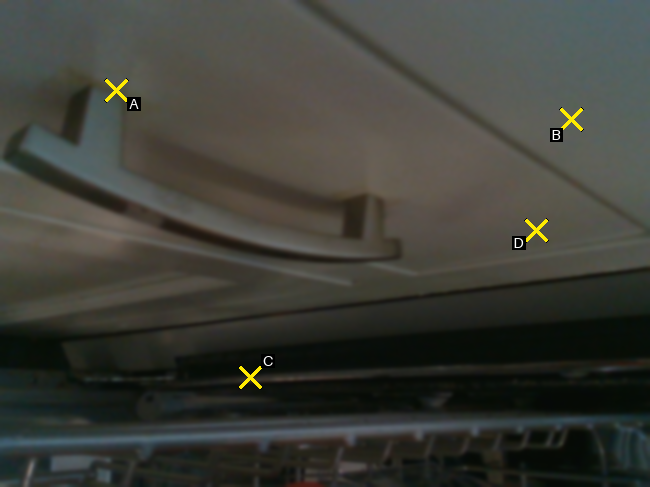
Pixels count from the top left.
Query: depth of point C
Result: 563 millimeters
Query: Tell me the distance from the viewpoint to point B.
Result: 153 millimeters
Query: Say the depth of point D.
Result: 252 millimeters
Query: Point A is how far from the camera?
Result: 137 millimeters
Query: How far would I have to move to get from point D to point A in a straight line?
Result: 177 millimeters
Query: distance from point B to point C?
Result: 458 millimeters
